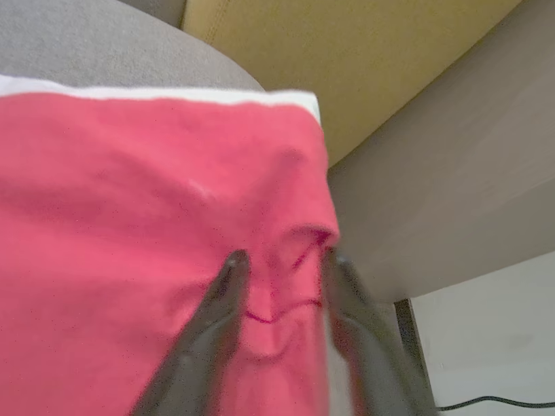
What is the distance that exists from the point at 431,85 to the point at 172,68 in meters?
0.366

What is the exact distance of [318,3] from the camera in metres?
0.339

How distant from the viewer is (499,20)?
0.353 metres

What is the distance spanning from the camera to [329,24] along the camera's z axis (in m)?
0.355

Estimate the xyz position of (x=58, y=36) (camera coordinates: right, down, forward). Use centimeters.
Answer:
(-13.9, -10.9, 21.7)

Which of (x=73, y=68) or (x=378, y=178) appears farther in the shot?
(x=378, y=178)

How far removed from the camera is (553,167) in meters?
0.334

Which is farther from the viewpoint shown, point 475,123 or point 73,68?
point 475,123

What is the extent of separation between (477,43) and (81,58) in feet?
1.381

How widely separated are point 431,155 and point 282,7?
0.270m

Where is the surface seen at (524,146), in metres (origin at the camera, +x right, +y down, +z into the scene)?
(0.270, -0.068, 0.364)

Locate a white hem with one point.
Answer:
(163, 94)

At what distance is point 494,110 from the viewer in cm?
39.8

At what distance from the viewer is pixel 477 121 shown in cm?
41.4

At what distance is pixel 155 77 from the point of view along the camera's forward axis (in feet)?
0.820

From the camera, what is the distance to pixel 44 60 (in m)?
0.199

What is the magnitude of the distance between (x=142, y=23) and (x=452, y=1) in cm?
29.3

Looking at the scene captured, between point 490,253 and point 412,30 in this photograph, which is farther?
point 490,253
